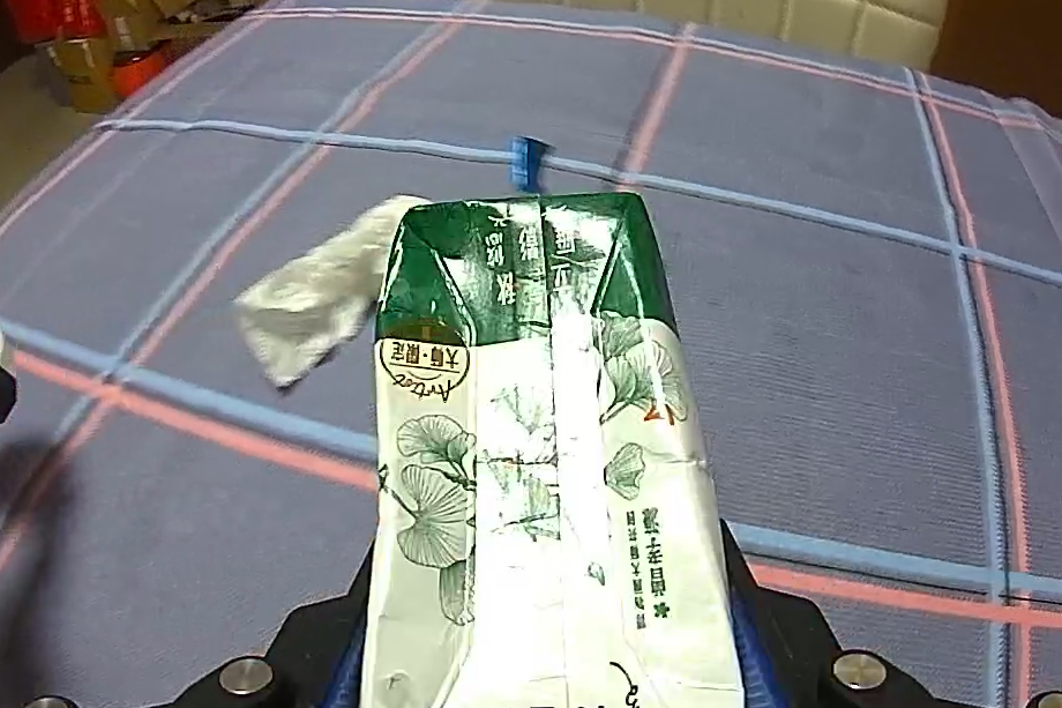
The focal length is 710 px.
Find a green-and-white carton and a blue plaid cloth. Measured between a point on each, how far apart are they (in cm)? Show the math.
Green-and-white carton: at (548, 686), depth ≈ 8.2 cm
Blue plaid cloth: at (1029, 389), depth ≈ 22.2 cm
Gap in the image plane ≈ 18.1 cm
Depth gap = 22.2 - 8.2 = 14.0 cm
Distance = √(gap in the image plane² + depth gap²) = √(18.1² + 14.0²) = 22.9 cm
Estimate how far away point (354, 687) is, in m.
0.08
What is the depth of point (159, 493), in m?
0.19
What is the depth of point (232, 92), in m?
0.37
